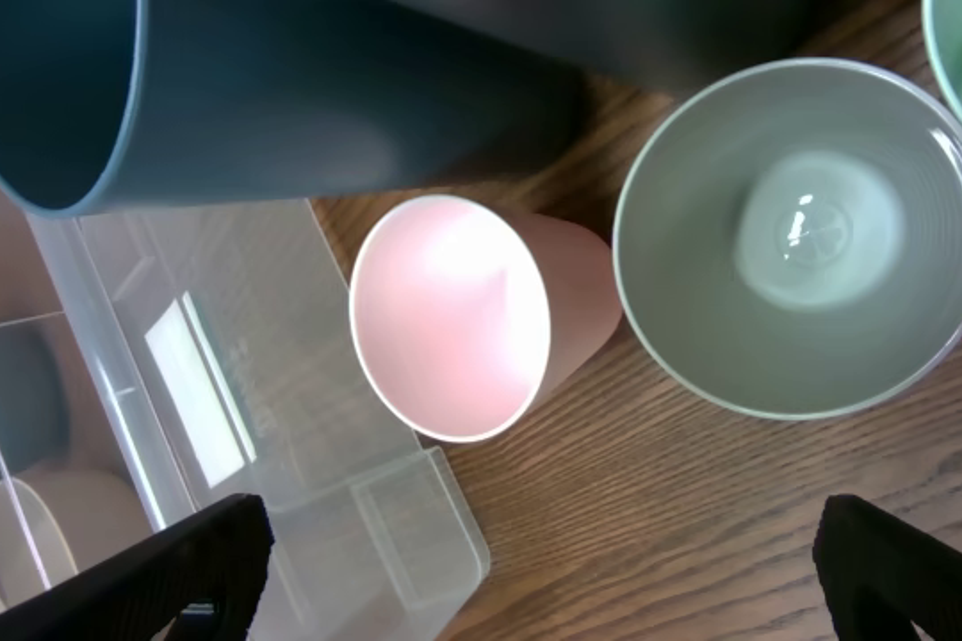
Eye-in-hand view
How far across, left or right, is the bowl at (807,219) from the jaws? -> Right: 91 millimeters
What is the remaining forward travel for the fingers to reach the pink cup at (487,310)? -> Approximately 137 millimeters
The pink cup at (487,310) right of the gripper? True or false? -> False
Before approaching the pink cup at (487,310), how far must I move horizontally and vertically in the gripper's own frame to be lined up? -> Left: 20 millimeters; down: 21 millimeters
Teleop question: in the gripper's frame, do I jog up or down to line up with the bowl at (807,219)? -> Up
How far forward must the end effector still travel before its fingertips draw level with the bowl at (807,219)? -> Approximately 118 millimeters
